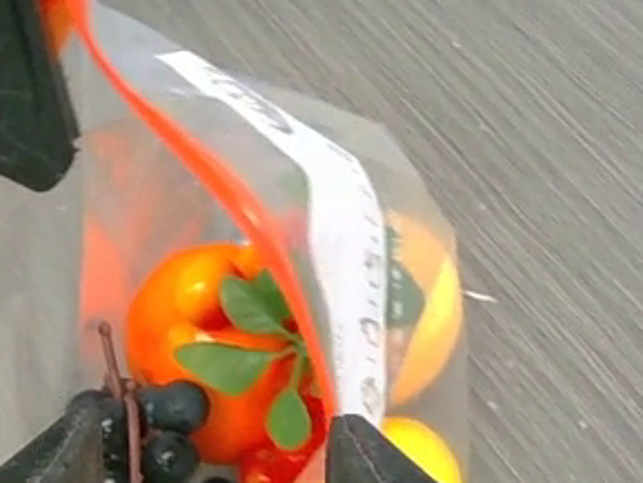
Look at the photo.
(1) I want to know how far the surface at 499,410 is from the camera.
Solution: 16.5 inches
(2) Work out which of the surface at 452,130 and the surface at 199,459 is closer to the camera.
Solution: The surface at 199,459
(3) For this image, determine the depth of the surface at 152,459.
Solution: 10.5 inches
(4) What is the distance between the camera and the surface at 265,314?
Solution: 10.7 inches
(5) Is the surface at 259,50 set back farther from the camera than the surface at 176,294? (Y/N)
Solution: Y
